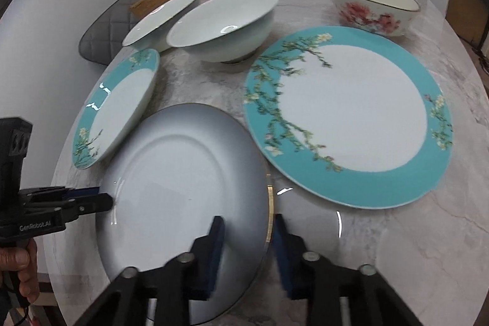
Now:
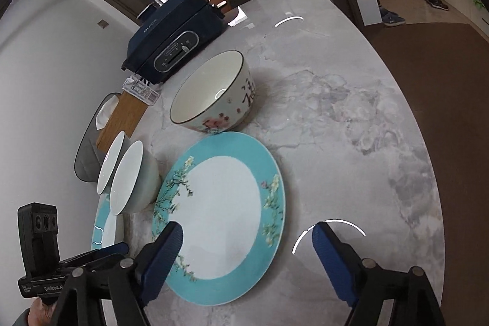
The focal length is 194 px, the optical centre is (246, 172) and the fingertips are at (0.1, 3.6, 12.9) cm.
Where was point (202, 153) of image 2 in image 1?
[345, 37]
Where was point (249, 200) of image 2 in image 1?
[409, 102]
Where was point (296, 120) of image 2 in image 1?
[435, 69]
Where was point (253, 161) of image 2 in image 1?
[413, 74]
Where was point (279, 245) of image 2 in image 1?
[452, 152]
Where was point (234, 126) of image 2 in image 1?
[387, 37]
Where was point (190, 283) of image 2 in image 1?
[327, 172]
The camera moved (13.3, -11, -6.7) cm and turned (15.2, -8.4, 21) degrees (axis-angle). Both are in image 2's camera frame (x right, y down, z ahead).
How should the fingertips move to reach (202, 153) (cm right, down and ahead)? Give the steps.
In image 1: (345, 37)
Lens distortion: too large to triangulate
Depth ≈ 23.9 cm
Right of the camera ≈ -5.6 cm
Down from the camera ≈ -2.4 cm
Offset = (right, down, depth) - fingertips = (-5.6, -2.4, 23.9) - (0.1, 3.6, 12.9) = (-5.7, -6.0, 11.0) cm
Is that point where the fingertips would close? no
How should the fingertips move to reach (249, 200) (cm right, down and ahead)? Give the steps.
In image 1: (409, 102)
Lens distortion: too large to triangulate
Depth ≈ 18.5 cm
Right of the camera = (x - centre x) · depth / focal length = (249 - 246) · 18.5 / 194 = 0.3 cm
Down from the camera = (y - centre y) · depth / focal length = (200 - 172) · 18.5 / 194 = 2.7 cm
Offset = (right, down, depth) - fingertips = (0.3, 2.7, 18.5) - (0.1, 3.6, 12.9) = (0.2, -0.9, 5.6) cm
Is that point where the fingertips would close? no
